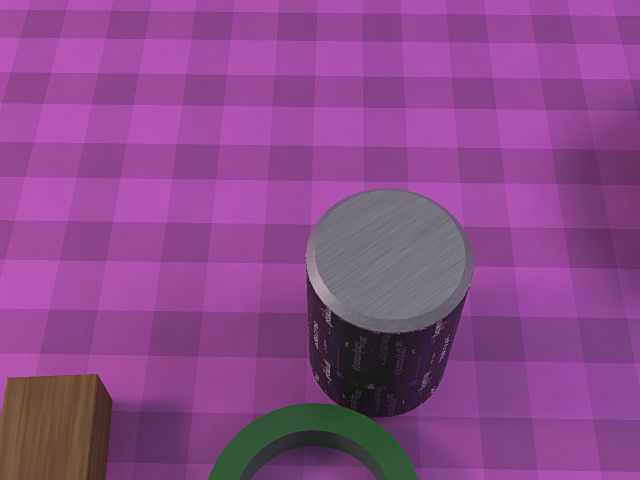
Estimate depth: the can at (384,299).
Looks like 36.4cm.
depth of the surface at (386,248)
That's 37.8cm.
What depth does the camera see the surface at (534,103) at?
Approximately 56.4cm.
What distance separates the surface at (519,175) from the camera?
It's 53.4cm away.
Find the distance between the surface at (478,286) and the camera.
About 49.3cm.
Compute the depth of the surface at (282,456) in camera coordinates.
44.1cm.
